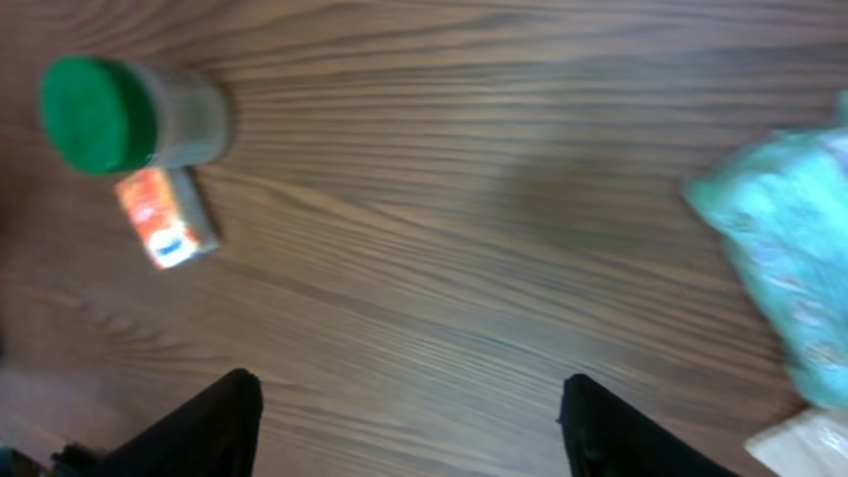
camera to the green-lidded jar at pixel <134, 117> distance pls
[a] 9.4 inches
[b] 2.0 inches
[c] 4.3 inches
a
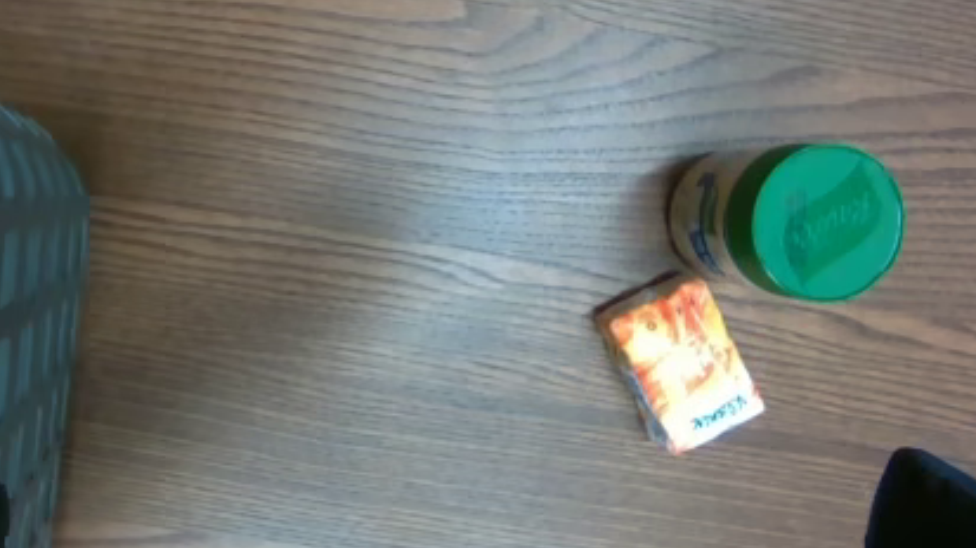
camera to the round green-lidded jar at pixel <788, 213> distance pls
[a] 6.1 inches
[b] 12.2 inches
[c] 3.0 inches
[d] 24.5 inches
b
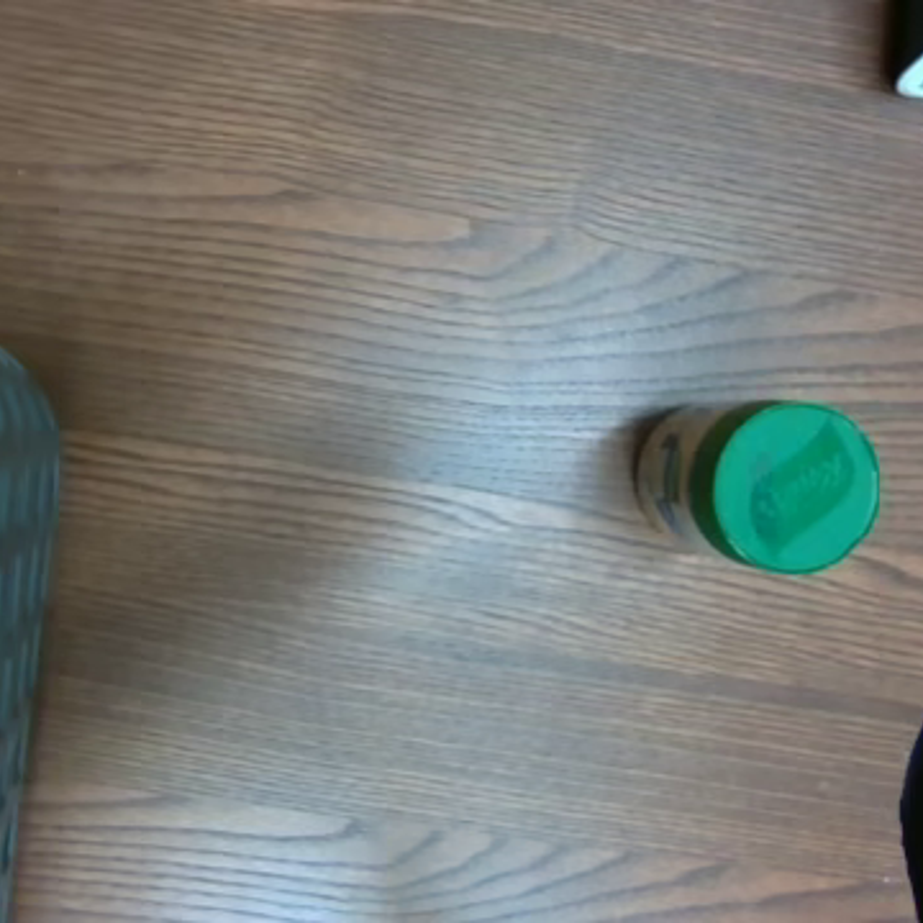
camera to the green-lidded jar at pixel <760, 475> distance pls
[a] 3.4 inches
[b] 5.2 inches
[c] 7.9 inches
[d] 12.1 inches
d
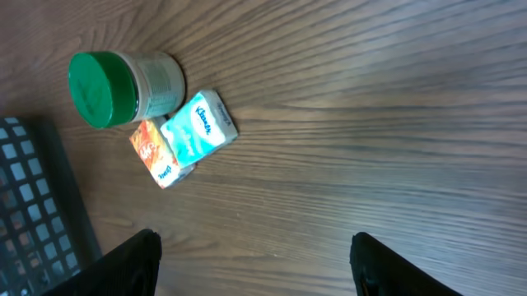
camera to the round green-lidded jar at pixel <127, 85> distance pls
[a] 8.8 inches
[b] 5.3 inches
a
